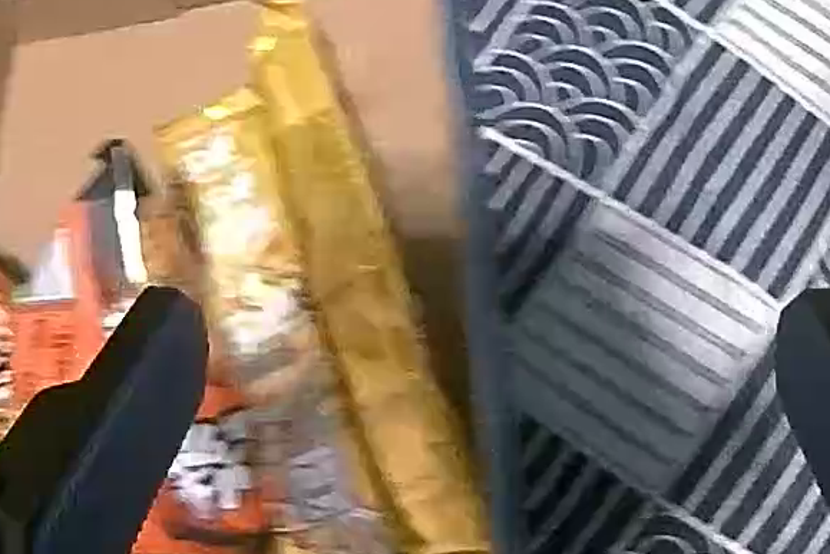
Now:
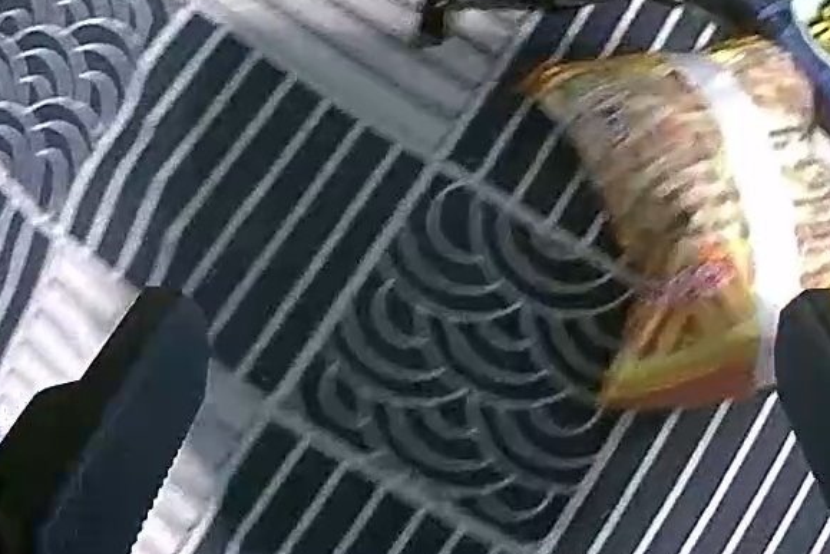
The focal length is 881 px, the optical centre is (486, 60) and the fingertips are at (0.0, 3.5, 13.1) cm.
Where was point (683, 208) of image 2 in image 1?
out of view
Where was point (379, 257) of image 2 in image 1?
out of view
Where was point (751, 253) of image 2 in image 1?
out of view
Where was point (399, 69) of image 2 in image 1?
out of view
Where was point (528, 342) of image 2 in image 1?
out of view
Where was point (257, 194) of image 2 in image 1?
[765, 167]
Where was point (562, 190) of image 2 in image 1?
out of view
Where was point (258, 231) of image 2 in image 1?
[767, 193]
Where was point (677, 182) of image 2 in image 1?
out of view
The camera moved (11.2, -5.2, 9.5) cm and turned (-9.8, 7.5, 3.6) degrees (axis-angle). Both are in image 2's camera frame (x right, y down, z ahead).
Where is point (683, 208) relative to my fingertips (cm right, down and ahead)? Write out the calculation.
Same point in image 1: out of view, so can't triangulate
Estimated depth ~ 17.4 cm
Right of the camera = (x - centre x) * depth / focal length = (683 - 486) * 17.4 / 881 = 3.9 cm
Down from the camera = (y - centre y) * depth / focal length = (208 - 60) * 17.4 / 881 = 2.9 cm
Offset = (right, down, depth) - fingertips = (3.9, 2.9, 17.4) - (0.0, 3.5, 13.1) = (3.9, -0.6, 4.3) cm
Between the fingers? no
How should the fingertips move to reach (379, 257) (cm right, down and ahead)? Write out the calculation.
Same point in image 1: out of view, so can't triangulate
Estimated depth ~ 20.6 cm
Right of the camera = (x - centre x) * depth / focal length = (379 - 486) * 20.6 / 881 = -2.5 cm
Down from the camera = (y - centre y) * depth / focal length = (257 - 60) * 20.6 / 881 = 4.6 cm
Offset = (right, down, depth) - fingertips = (-2.5, 4.6, 20.6) - (0.0, 3.5, 13.1) = (-2.5, 1.1, 7.5) cm
Between the fingers? no
